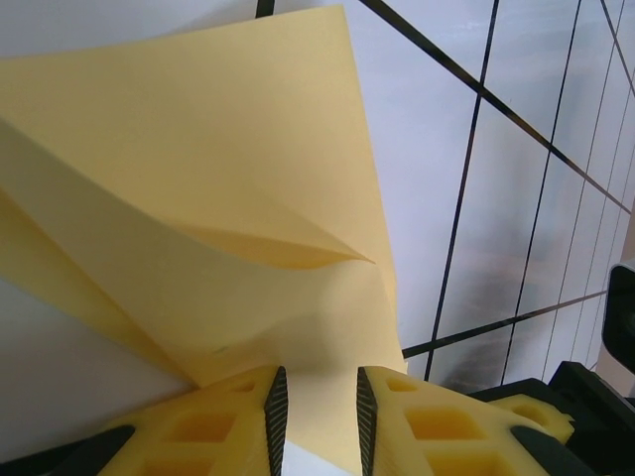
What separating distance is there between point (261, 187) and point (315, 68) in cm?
3.0

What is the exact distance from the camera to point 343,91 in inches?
3.77

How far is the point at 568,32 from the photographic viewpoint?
0.21 metres

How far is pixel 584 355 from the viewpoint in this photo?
1.424 ft

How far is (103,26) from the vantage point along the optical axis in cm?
5.8

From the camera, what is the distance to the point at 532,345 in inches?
10.40

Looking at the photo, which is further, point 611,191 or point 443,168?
point 611,191

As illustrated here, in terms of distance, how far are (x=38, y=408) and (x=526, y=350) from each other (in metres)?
0.27

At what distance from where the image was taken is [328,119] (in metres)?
0.09

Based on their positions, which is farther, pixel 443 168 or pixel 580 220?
pixel 580 220

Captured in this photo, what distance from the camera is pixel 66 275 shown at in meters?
0.06

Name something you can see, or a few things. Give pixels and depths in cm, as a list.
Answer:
- flat paper (218, 178): 7.5 cm

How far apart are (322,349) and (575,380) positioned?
0.13 meters

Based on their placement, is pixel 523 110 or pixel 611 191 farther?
pixel 611 191

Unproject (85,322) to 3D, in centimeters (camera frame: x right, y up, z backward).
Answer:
(-3.7, -1.3, -6.3)

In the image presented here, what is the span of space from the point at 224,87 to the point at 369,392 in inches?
2.54

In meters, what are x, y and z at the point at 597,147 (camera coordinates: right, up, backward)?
(0.219, 0.072, -0.302)

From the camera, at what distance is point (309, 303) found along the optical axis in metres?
0.10
